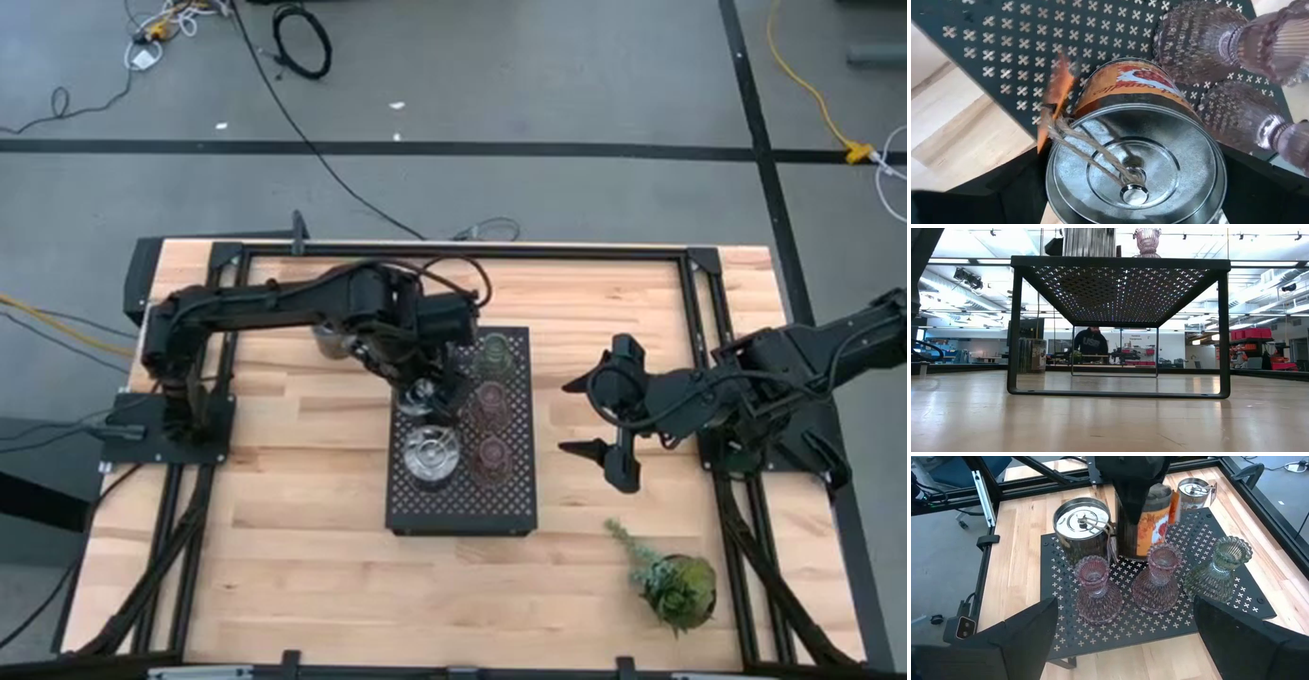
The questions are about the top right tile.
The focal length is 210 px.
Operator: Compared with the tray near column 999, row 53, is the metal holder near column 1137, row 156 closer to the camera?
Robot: yes
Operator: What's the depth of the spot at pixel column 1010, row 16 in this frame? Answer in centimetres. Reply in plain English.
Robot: From where the picture was taken, the spot at pixel column 1010, row 16 is about 14.3 centimetres away.
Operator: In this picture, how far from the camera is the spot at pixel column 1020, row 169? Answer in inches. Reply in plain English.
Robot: The camera is separated from the spot at pixel column 1020, row 169 by 2.8 inches.
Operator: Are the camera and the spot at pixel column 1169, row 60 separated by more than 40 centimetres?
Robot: no
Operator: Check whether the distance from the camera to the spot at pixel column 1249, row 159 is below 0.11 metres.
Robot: yes
